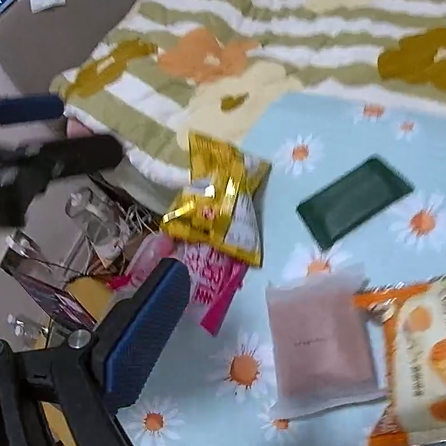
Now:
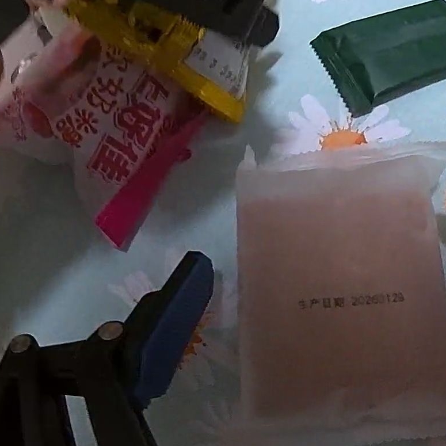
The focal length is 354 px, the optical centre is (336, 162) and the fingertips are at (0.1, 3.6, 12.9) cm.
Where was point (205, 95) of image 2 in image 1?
[240, 255]
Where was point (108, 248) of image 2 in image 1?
[207, 337]
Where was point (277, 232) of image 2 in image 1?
[285, 318]
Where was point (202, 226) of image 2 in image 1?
[253, 320]
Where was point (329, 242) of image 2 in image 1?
[307, 320]
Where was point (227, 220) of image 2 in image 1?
[264, 315]
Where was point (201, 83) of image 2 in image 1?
[236, 249]
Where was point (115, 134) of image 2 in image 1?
[202, 281]
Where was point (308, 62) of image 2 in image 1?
[295, 222]
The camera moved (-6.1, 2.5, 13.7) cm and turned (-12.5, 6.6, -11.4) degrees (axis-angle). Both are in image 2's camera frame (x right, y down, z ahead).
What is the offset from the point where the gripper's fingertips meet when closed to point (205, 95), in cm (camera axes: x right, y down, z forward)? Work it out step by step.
Same point in image 1: (240, 255)
Lens distortion: too large to triangulate
Depth by eye ≈ 13.6 cm
Right of the camera ≈ -5.3 cm
Down from the camera ≈ -2.8 cm
From the fingertips = (right, down, depth) − fingertips = (-5.3, -2.8, 13.6) − (0.1, 3.6, 12.9) = (-5.4, -6.4, 0.7) cm
Between the fingers? no
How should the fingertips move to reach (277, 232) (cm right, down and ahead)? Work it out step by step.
Same point in image 1: (285, 318)
Lens distortion: too large to triangulate
Depth by eye ≈ 11.0 cm
Right of the camera = (x − centre x) × depth / focal length = (277 − 336) × 11.0 / 354 = -1.8 cm
Down from the camera = (y − centre y) × depth / focal length = (232 − 162) × 11.0 / 354 = 2.2 cm
From the fingertips = (right, down, depth) − fingertips = (-1.8, 2.2, 11.0) − (0.1, 3.6, 12.9) = (-1.9, -1.4, -1.9) cm
Between the fingers? no
